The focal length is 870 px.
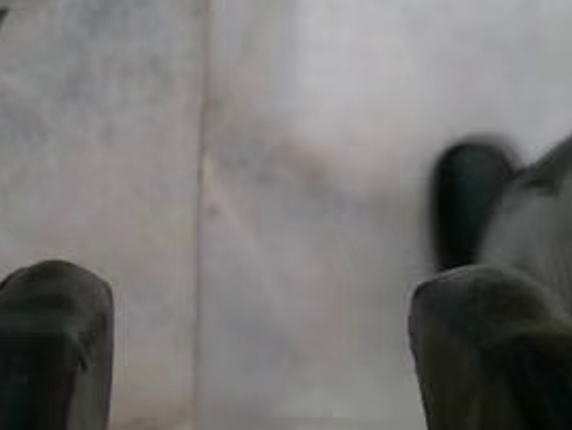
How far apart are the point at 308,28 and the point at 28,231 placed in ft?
0.830

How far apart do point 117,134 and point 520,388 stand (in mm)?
572

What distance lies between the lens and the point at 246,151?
0.622 metres

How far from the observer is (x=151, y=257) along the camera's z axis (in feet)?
2.062

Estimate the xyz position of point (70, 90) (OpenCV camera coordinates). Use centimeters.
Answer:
(-15.8, -9.2, 62.0)

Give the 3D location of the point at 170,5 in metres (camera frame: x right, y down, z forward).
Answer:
(-0.084, -0.150, 0.614)

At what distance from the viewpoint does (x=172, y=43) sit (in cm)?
61.6

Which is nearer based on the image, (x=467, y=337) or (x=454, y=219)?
(x=467, y=337)

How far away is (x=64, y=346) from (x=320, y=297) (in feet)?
1.829

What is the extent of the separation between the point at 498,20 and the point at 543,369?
22.52 inches

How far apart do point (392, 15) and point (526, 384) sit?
564mm

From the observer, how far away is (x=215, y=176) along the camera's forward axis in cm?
62.3

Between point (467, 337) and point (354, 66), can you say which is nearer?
point (467, 337)

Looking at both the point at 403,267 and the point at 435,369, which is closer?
the point at 435,369

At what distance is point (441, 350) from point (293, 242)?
53.2 centimetres

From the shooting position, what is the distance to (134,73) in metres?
0.618

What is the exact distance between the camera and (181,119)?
620 mm

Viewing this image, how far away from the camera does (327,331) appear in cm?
63.0

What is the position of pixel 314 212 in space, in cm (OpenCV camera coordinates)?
(1.9, -0.2, 62.4)

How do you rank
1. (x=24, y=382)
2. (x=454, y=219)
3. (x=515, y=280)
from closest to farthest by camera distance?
(x=24, y=382), (x=515, y=280), (x=454, y=219)

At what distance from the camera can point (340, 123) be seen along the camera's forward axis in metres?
0.619

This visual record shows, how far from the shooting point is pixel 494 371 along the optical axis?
0.078m

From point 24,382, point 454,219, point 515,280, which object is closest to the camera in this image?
point 24,382
